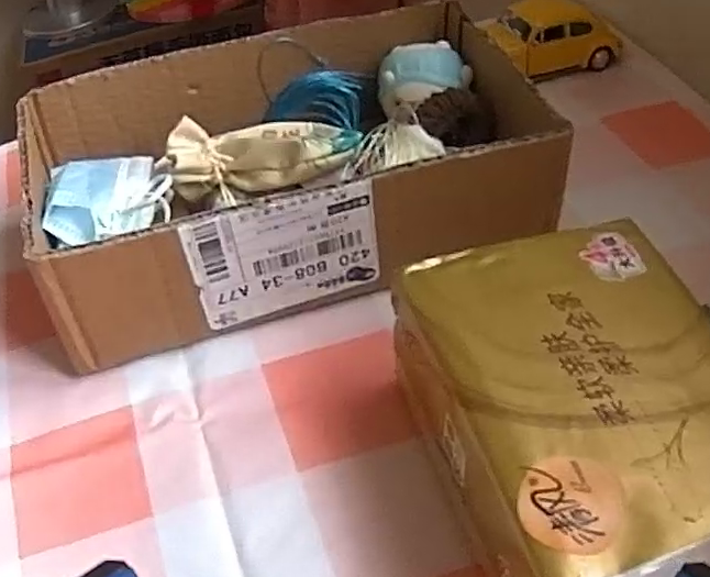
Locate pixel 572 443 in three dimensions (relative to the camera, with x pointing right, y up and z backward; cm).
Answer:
(6.0, -4.3, -22.0)

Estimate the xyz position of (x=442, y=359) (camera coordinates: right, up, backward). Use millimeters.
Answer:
(27, -22, -251)

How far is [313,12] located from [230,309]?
2.106 ft

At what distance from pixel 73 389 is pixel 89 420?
0.067 feet

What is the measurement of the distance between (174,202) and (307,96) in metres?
0.096

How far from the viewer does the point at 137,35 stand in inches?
40.04

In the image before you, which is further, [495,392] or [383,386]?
[383,386]

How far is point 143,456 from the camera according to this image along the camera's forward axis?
30.4 cm

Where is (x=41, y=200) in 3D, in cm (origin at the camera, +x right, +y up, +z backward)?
(-13.5, 4.0, -33.5)

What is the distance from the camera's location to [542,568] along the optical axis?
196 mm

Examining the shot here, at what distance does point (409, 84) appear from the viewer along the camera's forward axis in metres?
0.397

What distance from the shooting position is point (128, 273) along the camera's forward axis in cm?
30.3

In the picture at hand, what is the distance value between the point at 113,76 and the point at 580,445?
0.289 m

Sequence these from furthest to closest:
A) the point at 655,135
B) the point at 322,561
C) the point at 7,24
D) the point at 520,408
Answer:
the point at 7,24 > the point at 655,135 > the point at 322,561 > the point at 520,408

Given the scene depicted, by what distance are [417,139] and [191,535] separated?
18.0 centimetres

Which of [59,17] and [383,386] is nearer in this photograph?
[383,386]

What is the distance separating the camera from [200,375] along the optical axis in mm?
331

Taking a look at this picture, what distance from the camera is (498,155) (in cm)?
32.6

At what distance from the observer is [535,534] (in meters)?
0.202

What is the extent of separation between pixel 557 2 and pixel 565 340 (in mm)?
314

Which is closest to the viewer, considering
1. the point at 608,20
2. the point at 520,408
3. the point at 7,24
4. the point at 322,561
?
the point at 520,408

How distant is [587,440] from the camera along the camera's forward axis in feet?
0.723

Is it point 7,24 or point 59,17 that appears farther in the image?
point 7,24
